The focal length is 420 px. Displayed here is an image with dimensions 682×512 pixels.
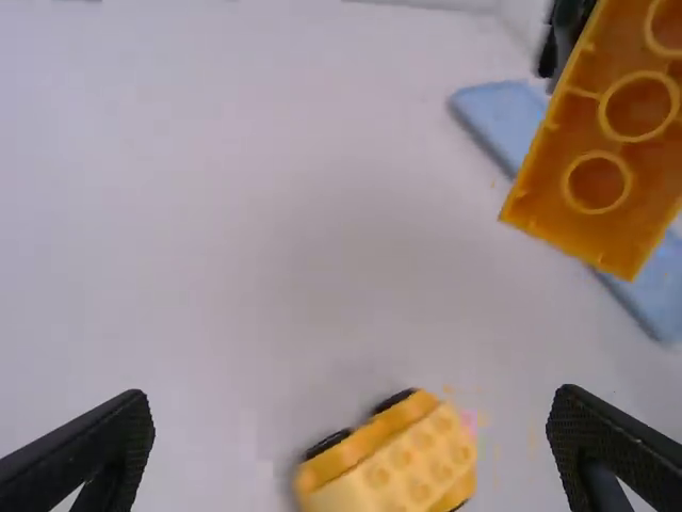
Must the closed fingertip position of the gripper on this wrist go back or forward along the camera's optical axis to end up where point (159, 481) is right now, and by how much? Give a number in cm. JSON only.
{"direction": "forward", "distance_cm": 7.9}

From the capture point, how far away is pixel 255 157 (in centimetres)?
30.1

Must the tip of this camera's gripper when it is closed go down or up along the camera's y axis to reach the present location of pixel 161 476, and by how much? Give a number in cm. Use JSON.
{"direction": "down", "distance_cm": 5.7}

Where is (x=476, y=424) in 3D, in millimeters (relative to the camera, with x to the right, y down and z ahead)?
(83, 108, 272)

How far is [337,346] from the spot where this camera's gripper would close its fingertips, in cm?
15.8

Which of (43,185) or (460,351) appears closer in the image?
(43,185)

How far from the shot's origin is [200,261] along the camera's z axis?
236 mm

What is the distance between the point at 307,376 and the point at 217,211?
115 mm

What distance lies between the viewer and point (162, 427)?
18.5 centimetres

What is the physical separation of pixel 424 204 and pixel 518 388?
17.0cm

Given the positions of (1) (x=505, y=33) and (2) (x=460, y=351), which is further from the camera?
(1) (x=505, y=33)

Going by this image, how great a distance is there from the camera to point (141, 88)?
0.283 metres

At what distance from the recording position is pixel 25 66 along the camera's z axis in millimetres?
248

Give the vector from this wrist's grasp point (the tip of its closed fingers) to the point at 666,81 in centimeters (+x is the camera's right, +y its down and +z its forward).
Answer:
(8.5, -8.3, 1.6)

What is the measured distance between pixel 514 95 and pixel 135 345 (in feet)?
2.066

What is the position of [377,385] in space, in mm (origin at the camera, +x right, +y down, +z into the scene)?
(17, 76, 251)

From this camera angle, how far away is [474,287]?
34.6cm

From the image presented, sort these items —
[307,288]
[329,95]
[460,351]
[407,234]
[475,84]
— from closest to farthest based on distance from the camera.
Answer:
[307,288] → [460,351] → [407,234] → [329,95] → [475,84]

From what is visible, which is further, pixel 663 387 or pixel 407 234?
pixel 663 387

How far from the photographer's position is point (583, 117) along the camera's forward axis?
0.125 metres

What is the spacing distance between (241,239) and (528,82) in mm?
645

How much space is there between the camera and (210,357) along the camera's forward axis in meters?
0.211

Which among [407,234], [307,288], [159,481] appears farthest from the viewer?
[407,234]

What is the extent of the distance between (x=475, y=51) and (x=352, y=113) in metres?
0.394

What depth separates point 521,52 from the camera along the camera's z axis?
2.605 ft

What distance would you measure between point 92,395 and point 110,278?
0.189 ft

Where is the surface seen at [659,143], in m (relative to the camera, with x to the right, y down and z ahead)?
(0.088, -0.033, 0.117)
